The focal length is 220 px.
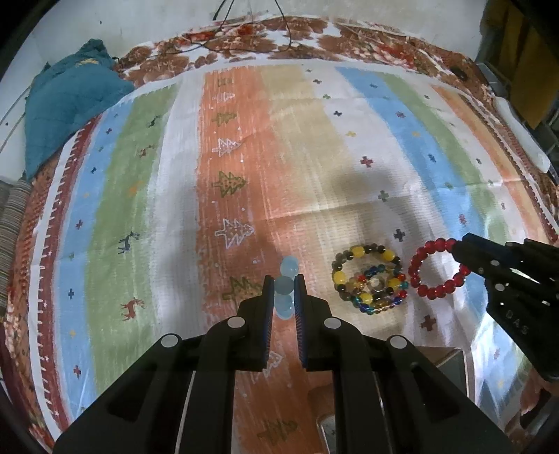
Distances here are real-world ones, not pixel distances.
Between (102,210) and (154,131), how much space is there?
0.532ft

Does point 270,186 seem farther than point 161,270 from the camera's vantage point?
Yes

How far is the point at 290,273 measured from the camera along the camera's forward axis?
125 millimetres

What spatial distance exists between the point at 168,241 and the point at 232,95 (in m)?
0.288

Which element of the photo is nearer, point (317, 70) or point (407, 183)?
point (407, 183)

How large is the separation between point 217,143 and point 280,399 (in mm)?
324

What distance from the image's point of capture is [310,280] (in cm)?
21.1

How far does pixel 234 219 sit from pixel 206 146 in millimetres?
129

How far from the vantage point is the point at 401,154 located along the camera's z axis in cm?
28.7

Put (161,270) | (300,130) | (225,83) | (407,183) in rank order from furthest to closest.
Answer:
(225,83) > (300,130) > (407,183) > (161,270)

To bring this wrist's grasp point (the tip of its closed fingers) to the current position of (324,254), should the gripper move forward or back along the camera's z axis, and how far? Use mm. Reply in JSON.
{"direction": "forward", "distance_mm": 92}

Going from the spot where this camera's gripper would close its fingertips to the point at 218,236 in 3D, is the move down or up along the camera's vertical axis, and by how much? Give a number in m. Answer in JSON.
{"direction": "up", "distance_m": 0.028}

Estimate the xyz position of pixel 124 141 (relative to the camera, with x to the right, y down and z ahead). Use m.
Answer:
(-0.293, -0.165, 0.292)

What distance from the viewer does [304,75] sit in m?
0.374

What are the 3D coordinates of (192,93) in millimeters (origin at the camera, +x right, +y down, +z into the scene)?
(-183, -276, 339)

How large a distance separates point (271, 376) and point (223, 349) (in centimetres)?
14.1

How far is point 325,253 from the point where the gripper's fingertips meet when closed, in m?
0.104

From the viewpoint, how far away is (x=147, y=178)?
0.838 ft

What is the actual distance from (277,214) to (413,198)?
0.616 feet

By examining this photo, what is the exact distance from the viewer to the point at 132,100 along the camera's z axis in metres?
0.350

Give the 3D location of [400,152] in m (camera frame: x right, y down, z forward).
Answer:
(0.186, -0.123, 0.288)

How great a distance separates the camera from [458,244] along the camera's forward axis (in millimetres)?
131

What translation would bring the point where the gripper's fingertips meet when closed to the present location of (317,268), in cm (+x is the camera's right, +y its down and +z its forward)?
(3.6, 0.4, 8.6)

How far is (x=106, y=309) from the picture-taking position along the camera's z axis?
180 millimetres

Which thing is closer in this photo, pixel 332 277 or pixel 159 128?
pixel 332 277

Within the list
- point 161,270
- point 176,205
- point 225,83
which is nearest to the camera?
point 161,270

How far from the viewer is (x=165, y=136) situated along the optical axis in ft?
0.949
